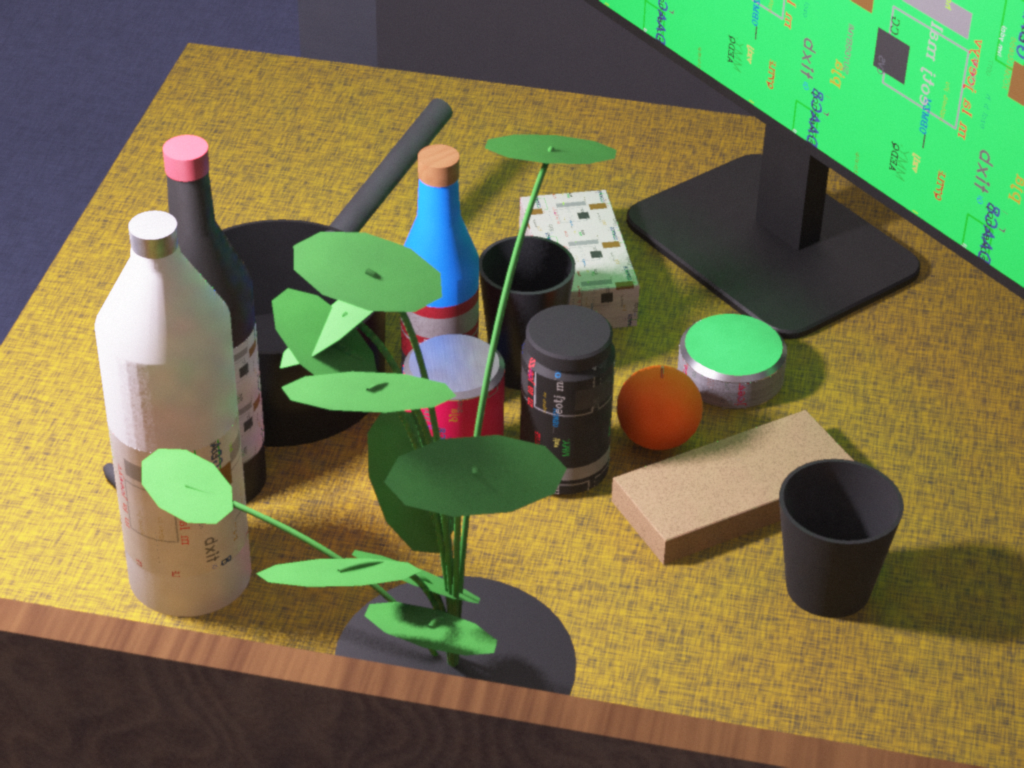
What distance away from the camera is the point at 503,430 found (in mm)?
1681

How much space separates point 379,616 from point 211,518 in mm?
127

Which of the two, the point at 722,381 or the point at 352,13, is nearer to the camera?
the point at 722,381

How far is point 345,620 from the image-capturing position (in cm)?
159.6

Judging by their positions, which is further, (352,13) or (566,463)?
(352,13)

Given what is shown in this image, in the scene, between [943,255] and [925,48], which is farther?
[943,255]

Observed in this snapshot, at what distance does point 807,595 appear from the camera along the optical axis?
1.595m

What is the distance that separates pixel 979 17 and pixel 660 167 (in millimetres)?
463

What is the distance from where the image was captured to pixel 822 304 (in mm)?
1865

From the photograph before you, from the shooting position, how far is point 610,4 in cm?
199.0

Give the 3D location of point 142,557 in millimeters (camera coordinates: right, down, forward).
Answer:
(-258, 121, 1570)

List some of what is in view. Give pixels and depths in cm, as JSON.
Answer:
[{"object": "can", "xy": [733, 360], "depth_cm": 176.9}, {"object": "bottle", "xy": [174, 409], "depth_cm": 147.2}]

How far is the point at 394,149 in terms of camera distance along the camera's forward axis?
184.9 cm

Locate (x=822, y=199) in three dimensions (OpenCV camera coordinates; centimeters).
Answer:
(26.2, -15.6, 190.3)

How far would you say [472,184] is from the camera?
2.006 m

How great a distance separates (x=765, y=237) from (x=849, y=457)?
0.301 metres

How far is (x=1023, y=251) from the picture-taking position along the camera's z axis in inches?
66.04

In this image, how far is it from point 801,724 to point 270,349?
21.73 inches
